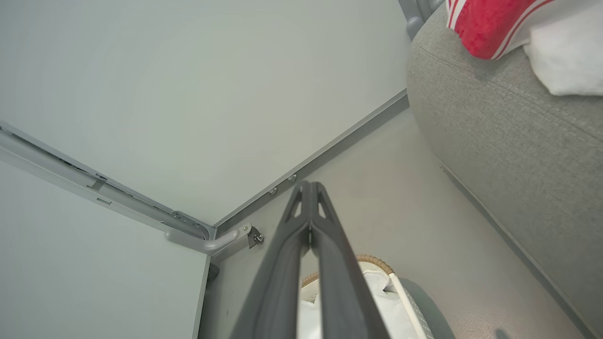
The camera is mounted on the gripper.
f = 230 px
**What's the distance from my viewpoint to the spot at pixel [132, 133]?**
63.6 cm

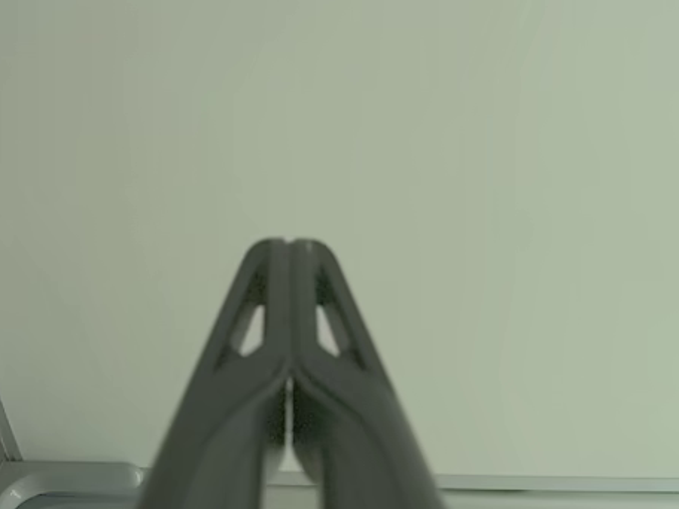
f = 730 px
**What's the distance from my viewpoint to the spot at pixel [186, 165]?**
66.2 cm

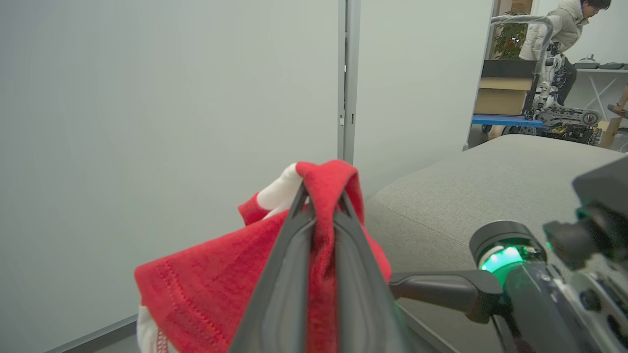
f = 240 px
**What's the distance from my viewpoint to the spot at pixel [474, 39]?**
111.1 cm

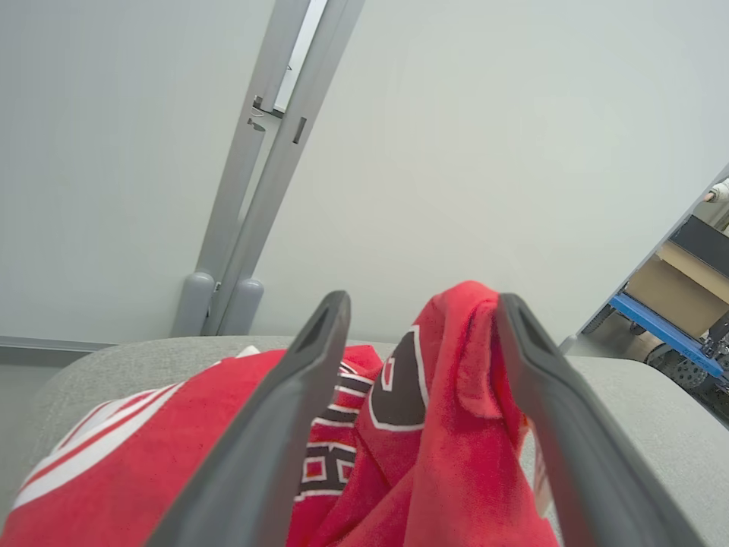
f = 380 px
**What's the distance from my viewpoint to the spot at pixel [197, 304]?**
58.5 cm

